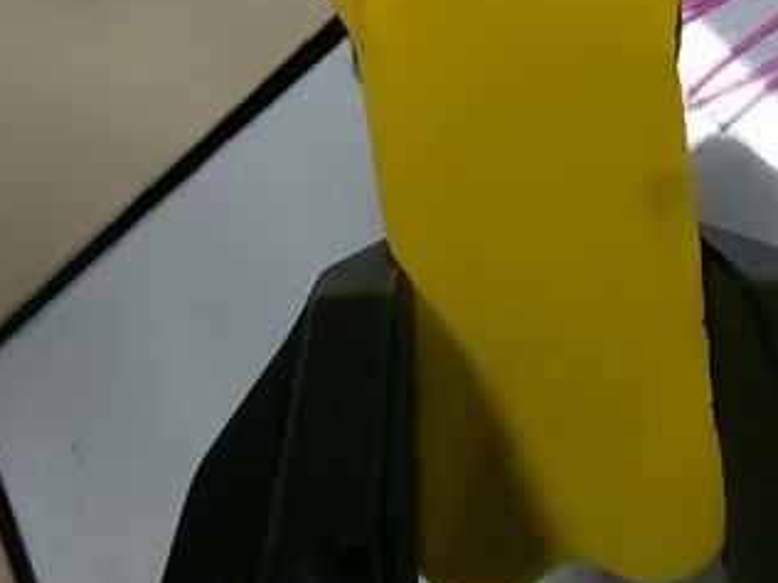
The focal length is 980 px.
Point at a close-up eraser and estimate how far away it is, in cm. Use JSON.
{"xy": [540, 257], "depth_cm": 8.4}
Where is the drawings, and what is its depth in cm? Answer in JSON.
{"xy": [749, 50], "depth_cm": 14.4}
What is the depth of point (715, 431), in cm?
8.4
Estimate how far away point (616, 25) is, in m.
0.083
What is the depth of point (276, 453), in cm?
6.8
